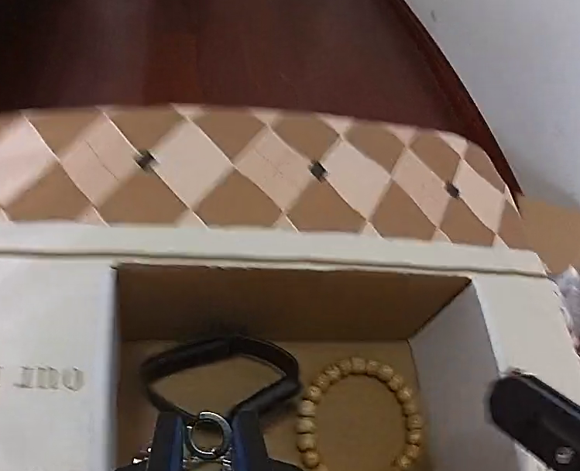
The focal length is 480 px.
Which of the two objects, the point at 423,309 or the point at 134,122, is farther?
the point at 134,122

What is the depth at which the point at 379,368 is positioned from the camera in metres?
0.26

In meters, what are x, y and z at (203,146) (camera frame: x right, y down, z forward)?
(-0.060, -0.064, 0.329)

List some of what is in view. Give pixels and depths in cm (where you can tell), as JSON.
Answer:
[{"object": "black band", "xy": [220, 352]}, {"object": "diamond-patterned table", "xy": [200, 170], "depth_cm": 31.5}, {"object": "wooden bead bracelet", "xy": [362, 418]}, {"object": "open cardboard box", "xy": [463, 387], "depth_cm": 22.8}, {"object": "small metal ring", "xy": [209, 438]}]

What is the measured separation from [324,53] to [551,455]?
1336mm

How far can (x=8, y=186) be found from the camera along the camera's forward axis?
26.9 cm

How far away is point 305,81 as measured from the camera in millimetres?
1209

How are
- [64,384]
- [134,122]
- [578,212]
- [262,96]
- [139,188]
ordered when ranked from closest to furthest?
[64,384] → [139,188] → [134,122] → [578,212] → [262,96]

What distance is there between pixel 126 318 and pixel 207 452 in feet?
0.25

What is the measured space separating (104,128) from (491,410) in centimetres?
29.5

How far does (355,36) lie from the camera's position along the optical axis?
144.7cm

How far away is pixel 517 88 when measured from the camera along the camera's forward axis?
1.07 m

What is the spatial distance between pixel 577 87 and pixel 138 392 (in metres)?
1.06

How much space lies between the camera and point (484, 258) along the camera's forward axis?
0.35m

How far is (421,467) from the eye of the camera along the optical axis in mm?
236

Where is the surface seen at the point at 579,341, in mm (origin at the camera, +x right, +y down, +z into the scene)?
(564, 174, 773)

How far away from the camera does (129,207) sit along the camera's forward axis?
283 mm

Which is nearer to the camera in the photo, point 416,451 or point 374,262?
point 416,451
